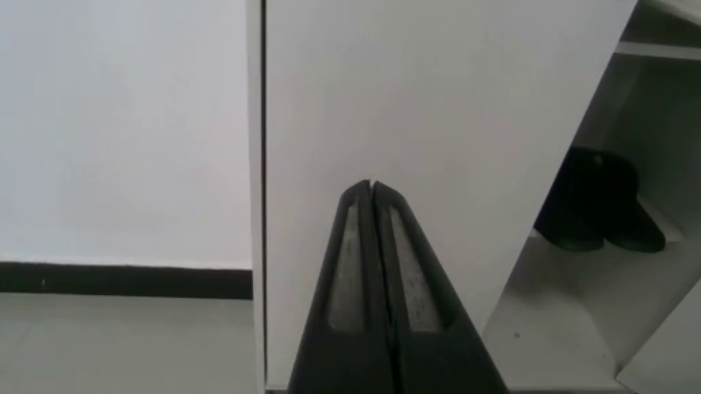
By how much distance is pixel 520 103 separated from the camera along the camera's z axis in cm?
31.4

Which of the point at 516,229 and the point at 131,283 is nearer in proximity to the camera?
the point at 516,229

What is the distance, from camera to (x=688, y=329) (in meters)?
0.492

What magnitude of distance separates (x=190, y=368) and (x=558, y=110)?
601mm

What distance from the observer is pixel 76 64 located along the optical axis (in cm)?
52.5

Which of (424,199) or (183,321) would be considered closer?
(424,199)

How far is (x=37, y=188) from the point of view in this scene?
2.009 ft

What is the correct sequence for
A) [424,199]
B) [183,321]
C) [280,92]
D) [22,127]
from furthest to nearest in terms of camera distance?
[183,321]
[22,127]
[424,199]
[280,92]

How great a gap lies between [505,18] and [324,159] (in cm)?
14.5

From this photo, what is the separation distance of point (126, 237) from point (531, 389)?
24.25 inches

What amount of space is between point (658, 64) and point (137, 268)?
2.589ft

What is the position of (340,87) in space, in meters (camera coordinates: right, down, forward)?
(-0.007, -0.070, 0.286)

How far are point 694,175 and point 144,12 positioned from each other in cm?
64.1

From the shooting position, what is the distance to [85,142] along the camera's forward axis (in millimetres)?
580

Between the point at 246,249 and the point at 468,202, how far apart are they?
0.437 meters

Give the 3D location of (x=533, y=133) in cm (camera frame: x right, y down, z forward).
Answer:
(13.4, -4.6, 33.0)

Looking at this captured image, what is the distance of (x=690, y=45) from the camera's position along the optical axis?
356 millimetres

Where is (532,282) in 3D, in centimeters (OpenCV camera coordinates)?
(28.4, 13.4, 69.8)

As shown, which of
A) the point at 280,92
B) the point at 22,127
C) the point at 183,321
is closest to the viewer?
the point at 280,92

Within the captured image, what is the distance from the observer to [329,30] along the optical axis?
0.865 ft

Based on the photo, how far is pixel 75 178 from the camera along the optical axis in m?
0.608

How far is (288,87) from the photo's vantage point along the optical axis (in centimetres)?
28.0

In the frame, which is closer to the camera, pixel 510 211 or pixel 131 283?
pixel 510 211
